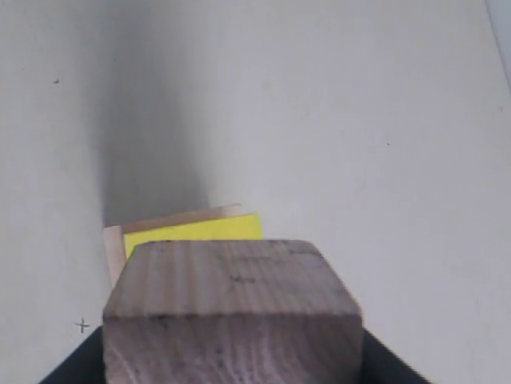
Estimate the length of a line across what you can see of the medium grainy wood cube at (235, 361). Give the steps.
Actual size ~ 4.6 cm
Endpoints: (105, 361), (360, 361)
Size in pixels = 360 - 105 = 255 px
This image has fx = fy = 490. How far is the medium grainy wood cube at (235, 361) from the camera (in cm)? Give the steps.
Depth = focal length * actual size / size in pixels = 490 * 4.6 / 255 = 8.8 cm
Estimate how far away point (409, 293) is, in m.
0.394
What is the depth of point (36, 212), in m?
0.341
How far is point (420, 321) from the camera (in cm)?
39.3
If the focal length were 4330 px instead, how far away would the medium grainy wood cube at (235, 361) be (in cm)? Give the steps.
Depth = focal length * actual size / size in pixels = 4330 * 4.6 / 255 = 78.1 cm
